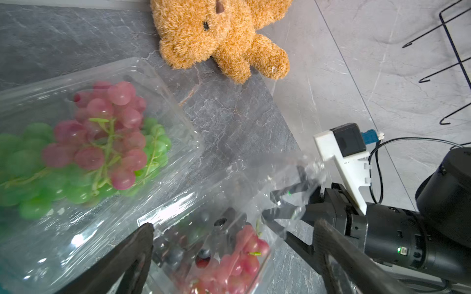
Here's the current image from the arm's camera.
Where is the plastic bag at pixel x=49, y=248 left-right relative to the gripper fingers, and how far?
167 millimetres to the left

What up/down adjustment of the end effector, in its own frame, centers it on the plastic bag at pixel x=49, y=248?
61 millimetres down

